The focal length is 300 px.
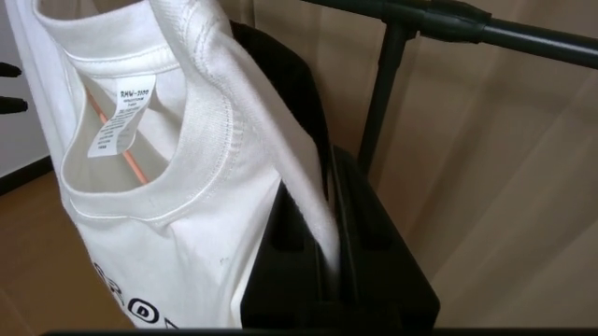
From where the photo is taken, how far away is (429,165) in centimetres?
68.2

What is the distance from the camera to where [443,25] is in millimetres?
249

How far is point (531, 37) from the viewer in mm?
229

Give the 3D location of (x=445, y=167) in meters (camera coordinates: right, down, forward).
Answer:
(0.327, 0.002, 0.658)

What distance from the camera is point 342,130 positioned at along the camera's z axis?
2.394 feet

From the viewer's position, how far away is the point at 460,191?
673 mm

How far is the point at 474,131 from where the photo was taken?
0.576 metres

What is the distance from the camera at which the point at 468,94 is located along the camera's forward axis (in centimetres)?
54.1

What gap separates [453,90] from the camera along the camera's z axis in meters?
0.551

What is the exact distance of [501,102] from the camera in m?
0.522
